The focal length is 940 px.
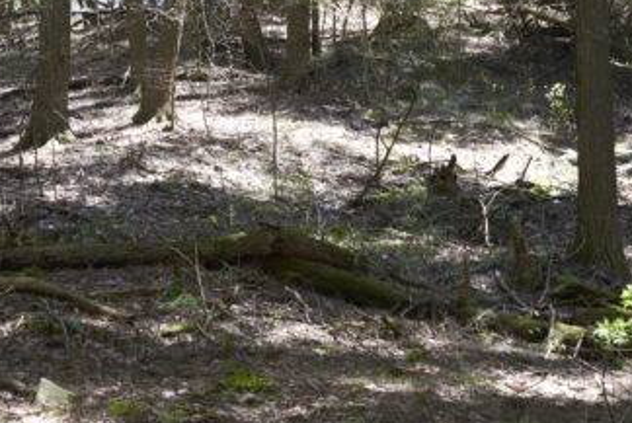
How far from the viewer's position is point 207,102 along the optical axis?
1769cm

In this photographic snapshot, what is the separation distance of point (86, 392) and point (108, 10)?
1354cm

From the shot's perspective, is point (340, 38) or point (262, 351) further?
point (340, 38)

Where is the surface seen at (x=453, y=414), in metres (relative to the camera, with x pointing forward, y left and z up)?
(7.13, -1.00, -1.49)

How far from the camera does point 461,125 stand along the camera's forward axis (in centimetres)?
1843

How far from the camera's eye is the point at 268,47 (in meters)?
20.9

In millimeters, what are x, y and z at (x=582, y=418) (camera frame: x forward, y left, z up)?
(7292, -1961, -1529)

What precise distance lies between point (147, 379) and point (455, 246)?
20.2ft

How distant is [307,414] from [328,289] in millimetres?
3198

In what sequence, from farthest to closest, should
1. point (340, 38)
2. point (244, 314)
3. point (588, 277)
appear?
point (340, 38)
point (588, 277)
point (244, 314)

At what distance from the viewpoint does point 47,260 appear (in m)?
9.77

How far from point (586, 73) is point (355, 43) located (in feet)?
30.2

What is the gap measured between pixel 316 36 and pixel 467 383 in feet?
43.9

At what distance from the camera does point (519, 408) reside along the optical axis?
7403 mm

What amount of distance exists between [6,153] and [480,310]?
771 centimetres

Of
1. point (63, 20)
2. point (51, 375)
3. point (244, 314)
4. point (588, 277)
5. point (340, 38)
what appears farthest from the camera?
point (340, 38)

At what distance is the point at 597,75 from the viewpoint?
37.6ft

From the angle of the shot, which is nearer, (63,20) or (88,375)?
(88,375)

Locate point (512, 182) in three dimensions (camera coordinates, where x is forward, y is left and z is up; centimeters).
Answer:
(1561, -315, 48)

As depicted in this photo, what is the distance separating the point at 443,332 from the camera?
31.0 feet

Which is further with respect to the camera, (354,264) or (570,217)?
(570,217)

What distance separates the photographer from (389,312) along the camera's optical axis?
972cm

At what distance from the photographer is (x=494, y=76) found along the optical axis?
21224 mm
